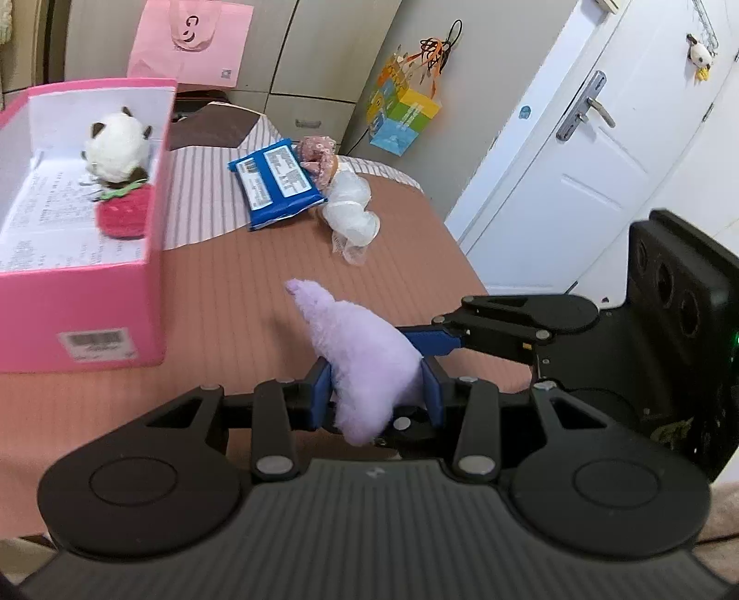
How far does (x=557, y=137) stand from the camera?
28.35 inches

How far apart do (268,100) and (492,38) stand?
73.5 centimetres

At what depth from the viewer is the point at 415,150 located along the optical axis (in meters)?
0.925

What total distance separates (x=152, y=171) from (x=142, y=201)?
0.090 meters

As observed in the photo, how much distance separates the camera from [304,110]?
43.39 inches

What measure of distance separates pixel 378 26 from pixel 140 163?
1024mm

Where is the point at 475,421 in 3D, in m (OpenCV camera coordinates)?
(0.026, 0.034, 0.079)

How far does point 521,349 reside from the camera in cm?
16.8

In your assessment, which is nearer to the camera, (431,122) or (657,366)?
(657,366)

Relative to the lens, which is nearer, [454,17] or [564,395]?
[564,395]

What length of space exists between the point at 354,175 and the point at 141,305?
0.908 feet

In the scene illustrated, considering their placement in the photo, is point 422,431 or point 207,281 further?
point 207,281

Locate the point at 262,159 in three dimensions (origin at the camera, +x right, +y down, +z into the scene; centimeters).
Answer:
(-13.2, -15.0, 37.8)

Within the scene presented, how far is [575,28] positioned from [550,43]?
78 millimetres

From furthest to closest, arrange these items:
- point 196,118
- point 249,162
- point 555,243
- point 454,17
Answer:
1. point 555,243
2. point 454,17
3. point 196,118
4. point 249,162

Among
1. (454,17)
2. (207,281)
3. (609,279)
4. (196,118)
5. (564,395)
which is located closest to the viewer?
(564,395)

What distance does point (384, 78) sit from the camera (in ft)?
2.881

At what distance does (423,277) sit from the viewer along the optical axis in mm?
397

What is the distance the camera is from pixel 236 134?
51.4 cm

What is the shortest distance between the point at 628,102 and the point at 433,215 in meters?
0.756

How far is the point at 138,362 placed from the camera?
0.191m

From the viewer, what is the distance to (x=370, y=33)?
0.945 meters

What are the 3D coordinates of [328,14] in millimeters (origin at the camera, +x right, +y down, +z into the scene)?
(-141, -852, 831)
